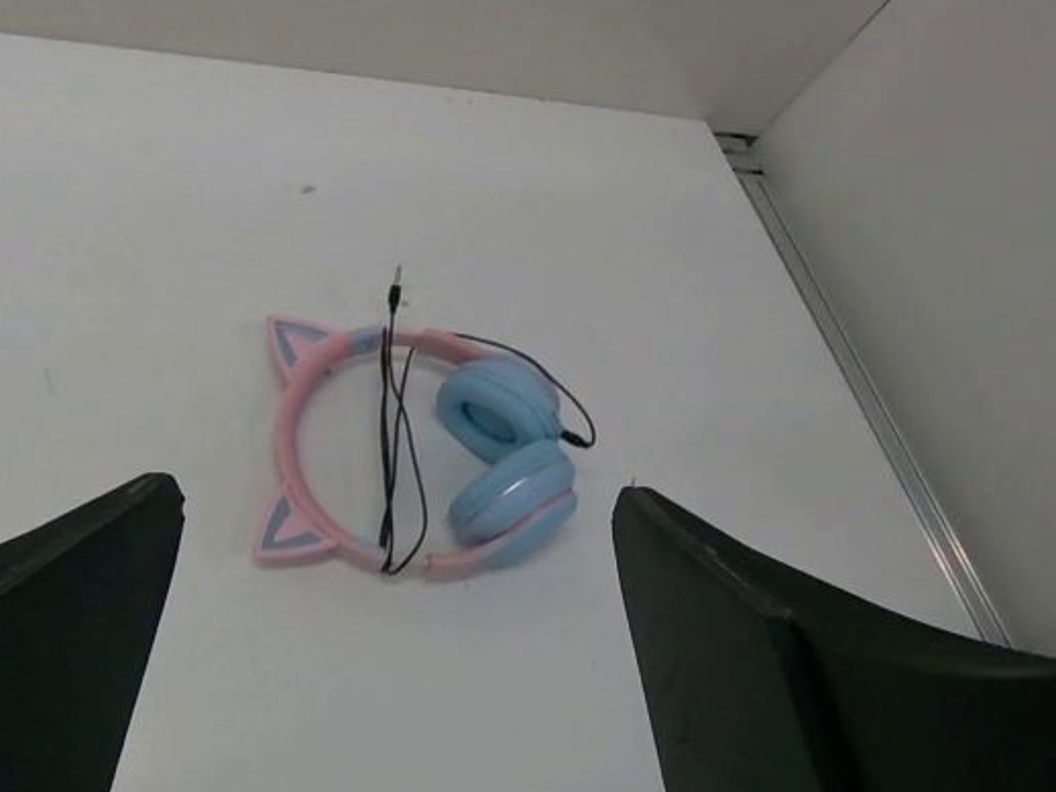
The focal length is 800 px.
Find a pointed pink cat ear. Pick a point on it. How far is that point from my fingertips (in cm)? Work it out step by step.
Where the fingertips would meet: pixel (392, 496), depth ≈ 14.9 cm
Pointed pink cat ear: pixel (291, 540), depth ≈ 49.9 cm
Forward = object depth - fingertip depth = 49.9 - 14.9 = 35.0 cm
Right of the fingertips ≈ -7.7 cm
Down from the fingertips ≈ 6.7 cm
Straight-line distance = √(forward² + right² + down²) = √(35.0² + (-7.7)² + 6.7²) = 36.5 cm
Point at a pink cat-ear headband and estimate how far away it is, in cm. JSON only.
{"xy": [499, 408], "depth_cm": 53.6}
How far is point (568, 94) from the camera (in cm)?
84.1
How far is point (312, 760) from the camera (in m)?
0.451
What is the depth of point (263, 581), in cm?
48.9
